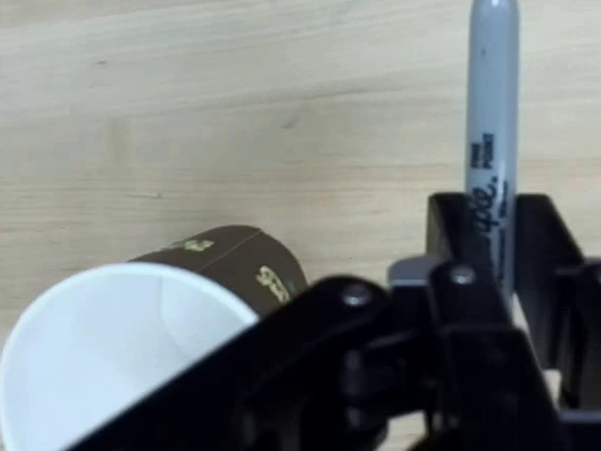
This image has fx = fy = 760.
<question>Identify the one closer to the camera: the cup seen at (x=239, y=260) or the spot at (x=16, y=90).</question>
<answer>Pretty sure it's the cup seen at (x=239, y=260).</answer>
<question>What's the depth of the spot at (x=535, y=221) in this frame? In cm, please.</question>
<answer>The spot at (x=535, y=221) sits about 15.1 centimeters away.</answer>
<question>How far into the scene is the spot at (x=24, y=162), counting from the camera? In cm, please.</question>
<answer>Depth: 32.8 centimeters.</answer>
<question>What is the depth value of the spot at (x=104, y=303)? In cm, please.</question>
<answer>Depth: 21.6 centimeters.</answer>
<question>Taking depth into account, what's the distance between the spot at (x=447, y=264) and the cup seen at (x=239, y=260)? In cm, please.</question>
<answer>Best guess: 13.1 centimeters.</answer>
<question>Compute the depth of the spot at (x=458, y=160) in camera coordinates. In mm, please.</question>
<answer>Approximately 298 millimeters.</answer>
